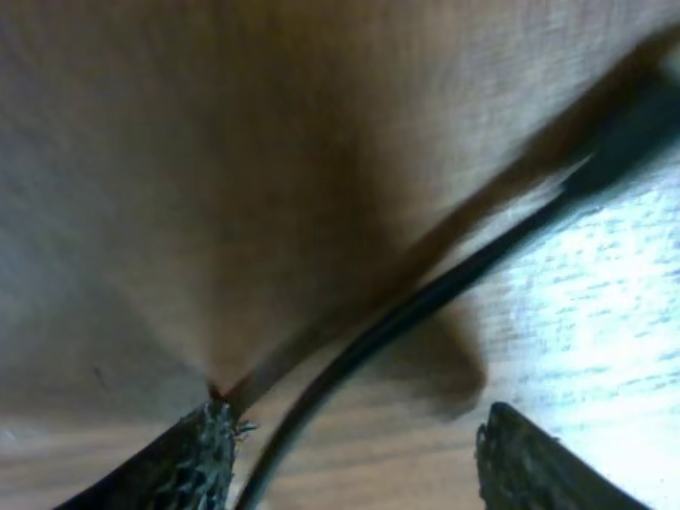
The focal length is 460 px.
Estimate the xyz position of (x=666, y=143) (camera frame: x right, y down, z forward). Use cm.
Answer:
(5.1, -1.7, 6.9)

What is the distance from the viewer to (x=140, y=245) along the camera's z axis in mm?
78

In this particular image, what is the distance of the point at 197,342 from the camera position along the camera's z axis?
9.1cm

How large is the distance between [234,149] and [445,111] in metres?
0.031

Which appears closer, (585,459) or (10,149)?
(10,149)

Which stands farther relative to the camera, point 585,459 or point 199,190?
point 585,459

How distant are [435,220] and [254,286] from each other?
0.034 metres

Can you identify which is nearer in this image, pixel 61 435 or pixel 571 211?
pixel 571 211

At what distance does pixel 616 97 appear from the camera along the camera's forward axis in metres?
0.065

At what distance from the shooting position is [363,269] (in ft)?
0.266

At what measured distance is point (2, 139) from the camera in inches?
2.66

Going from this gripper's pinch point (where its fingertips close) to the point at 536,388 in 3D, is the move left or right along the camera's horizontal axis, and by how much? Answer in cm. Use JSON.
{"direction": "right", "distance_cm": 4.0}

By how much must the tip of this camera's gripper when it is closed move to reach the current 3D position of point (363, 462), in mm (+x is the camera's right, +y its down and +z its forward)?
(2, 18, 21)

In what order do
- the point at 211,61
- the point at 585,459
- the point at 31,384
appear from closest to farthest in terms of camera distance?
the point at 211,61 < the point at 31,384 < the point at 585,459

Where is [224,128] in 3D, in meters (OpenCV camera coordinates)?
(-0.016, -0.018, 0.067)

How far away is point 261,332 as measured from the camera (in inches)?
3.53

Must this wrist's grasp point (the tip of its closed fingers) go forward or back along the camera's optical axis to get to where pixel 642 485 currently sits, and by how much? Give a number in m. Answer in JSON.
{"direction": "forward", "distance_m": 0.030}

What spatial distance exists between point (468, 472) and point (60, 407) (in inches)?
3.90

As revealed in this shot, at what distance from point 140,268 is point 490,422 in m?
0.072

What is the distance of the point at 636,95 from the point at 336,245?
0.051 meters

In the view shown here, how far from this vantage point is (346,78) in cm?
6.3

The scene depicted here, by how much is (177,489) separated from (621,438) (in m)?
0.105

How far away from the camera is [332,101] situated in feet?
0.212

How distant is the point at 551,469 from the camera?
6.4 centimetres

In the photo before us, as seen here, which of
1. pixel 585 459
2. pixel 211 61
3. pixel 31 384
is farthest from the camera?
pixel 585 459

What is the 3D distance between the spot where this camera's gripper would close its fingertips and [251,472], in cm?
3.8

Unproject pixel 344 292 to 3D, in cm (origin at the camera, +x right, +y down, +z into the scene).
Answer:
(0.1, 0.7, 8.4)
